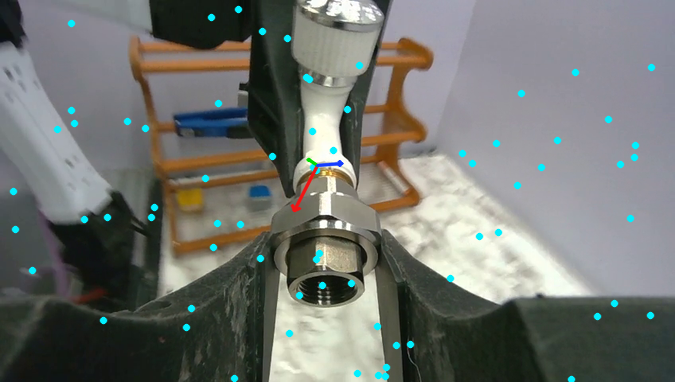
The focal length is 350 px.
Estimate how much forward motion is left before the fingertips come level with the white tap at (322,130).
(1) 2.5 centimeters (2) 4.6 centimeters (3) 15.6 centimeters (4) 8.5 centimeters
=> (2)
